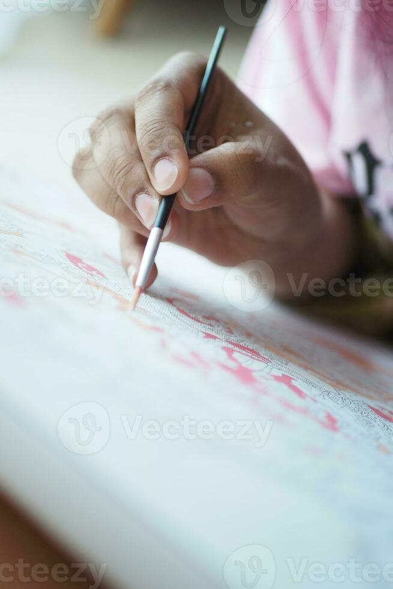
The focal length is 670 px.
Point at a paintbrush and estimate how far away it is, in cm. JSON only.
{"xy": [170, 199], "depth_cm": 33.1}
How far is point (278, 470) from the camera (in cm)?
23.2
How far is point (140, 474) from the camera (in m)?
0.22
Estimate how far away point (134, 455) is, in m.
0.22
